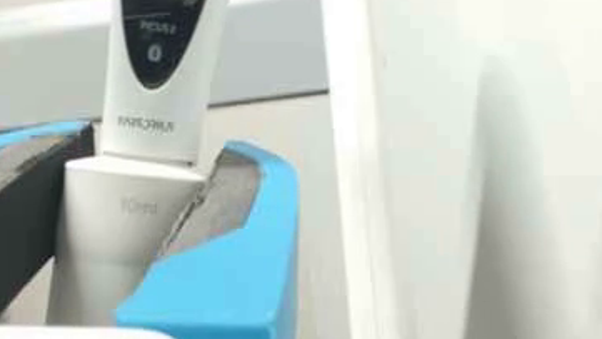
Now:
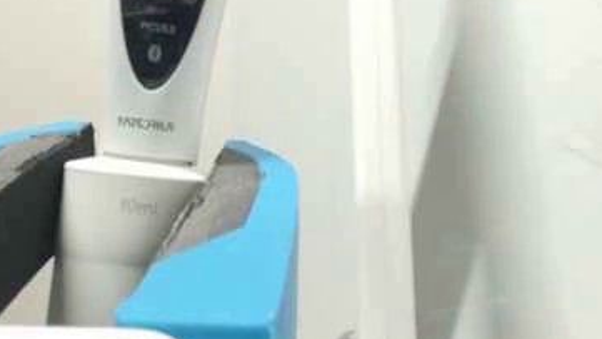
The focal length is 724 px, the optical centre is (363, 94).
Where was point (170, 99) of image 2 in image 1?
moved
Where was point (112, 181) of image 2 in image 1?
moved
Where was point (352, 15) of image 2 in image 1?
[342, 197]
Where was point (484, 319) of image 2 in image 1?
out of view
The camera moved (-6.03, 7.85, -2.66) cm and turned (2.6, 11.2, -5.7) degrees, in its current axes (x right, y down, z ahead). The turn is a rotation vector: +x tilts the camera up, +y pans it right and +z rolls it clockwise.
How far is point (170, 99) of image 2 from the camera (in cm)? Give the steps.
In image 1: it moved, so can't triangulate
Depth: about 12.7 cm
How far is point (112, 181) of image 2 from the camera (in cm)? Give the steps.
In image 1: it moved, so can't triangulate
Depth: about 12.2 cm
